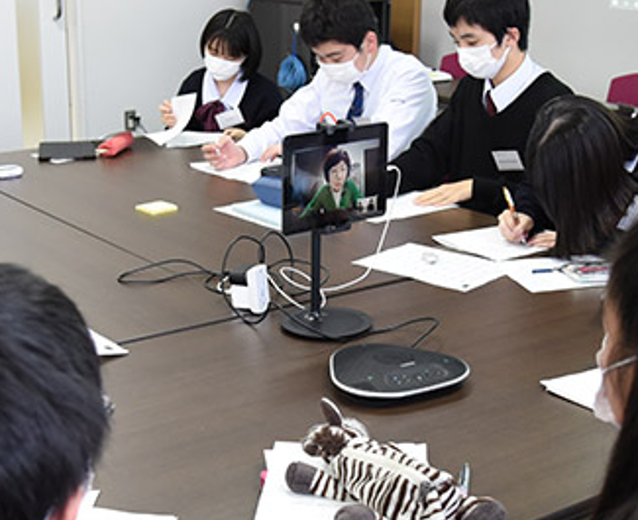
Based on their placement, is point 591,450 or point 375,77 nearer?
point 591,450

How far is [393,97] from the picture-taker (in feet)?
11.9

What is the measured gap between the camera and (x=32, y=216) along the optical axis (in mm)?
2909

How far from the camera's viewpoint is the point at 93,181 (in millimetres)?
3327

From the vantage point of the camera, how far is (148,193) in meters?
3.20

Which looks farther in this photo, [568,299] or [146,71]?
[146,71]

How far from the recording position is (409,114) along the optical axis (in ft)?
11.7

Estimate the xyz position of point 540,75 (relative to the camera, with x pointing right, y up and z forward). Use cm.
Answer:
(66, 54, 334)

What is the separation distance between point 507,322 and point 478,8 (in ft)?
4.29

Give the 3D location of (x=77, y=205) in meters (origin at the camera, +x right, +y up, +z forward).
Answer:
(-0.67, 0.15, 3.05)

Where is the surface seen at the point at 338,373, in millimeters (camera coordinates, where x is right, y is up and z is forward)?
(33, -191, 1833)

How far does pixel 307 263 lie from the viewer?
2.56m

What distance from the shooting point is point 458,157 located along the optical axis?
352 cm

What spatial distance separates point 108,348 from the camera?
200 cm

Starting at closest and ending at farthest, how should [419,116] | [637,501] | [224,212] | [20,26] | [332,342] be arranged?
[637,501] < [332,342] < [224,212] < [419,116] < [20,26]

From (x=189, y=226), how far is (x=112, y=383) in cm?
103

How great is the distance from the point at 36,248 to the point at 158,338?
26.6 inches

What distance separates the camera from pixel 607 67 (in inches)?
209

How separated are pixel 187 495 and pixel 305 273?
1.03 metres

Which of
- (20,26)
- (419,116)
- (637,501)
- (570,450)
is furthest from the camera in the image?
(20,26)

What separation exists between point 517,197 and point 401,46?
363 cm

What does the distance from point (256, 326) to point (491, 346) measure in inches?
17.9

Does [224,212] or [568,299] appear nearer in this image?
[568,299]
